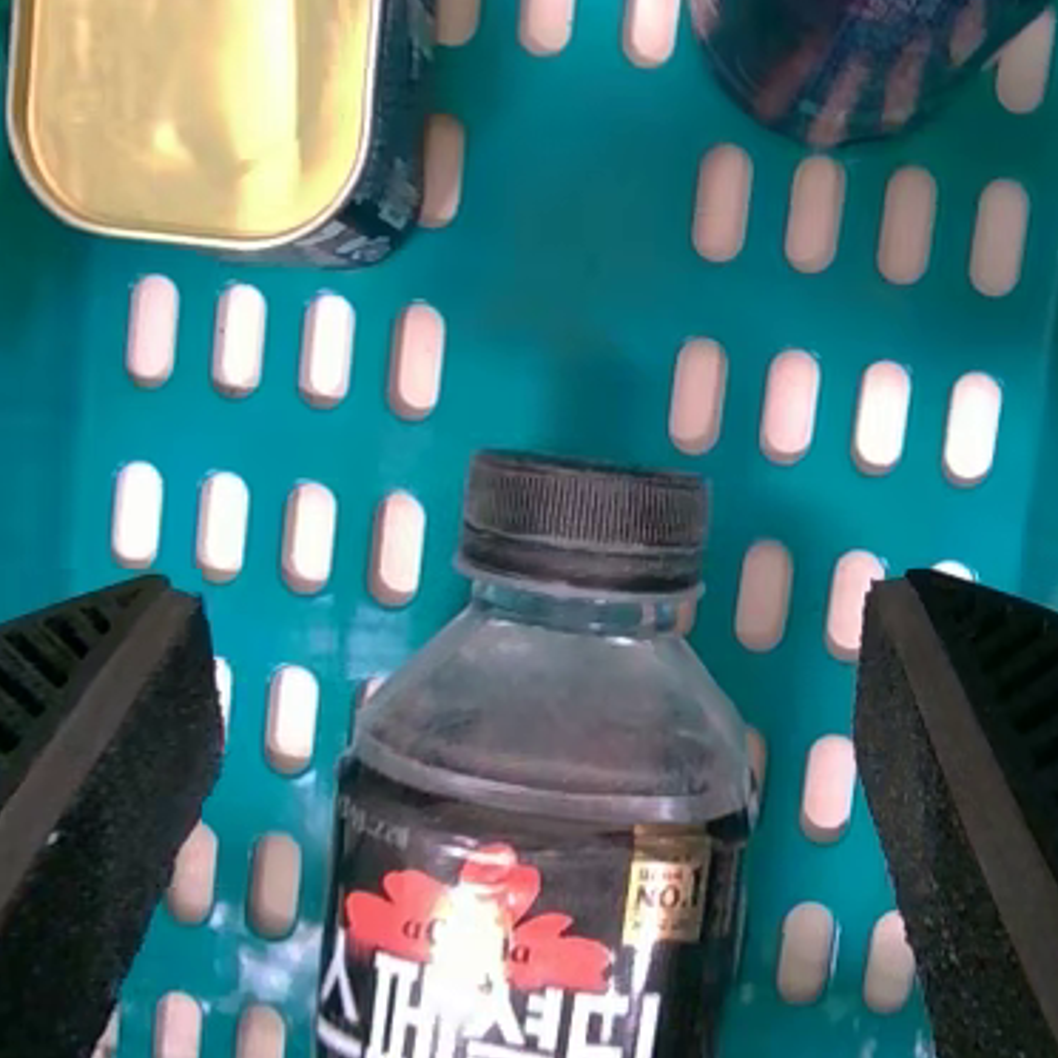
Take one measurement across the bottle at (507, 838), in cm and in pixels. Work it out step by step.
Actual size: about 6.0 cm
Opposite edges: (337, 821), (741, 863)
Apparent size = sqrt((741 - 337)^2 + (863 - 821)^2) = 406 px
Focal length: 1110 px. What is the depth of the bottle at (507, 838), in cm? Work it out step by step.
Distance = focal length * actual size / apparent size = 1110 * 6.0 / 406 = 16.4 cm
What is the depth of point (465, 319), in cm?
21.9
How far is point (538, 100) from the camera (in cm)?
21.5
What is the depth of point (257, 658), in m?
0.226
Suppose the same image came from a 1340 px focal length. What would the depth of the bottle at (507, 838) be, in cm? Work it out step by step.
Distance = focal length * actual size / apparent size = 1340 * 6.0 / 406 = 19.8 cm
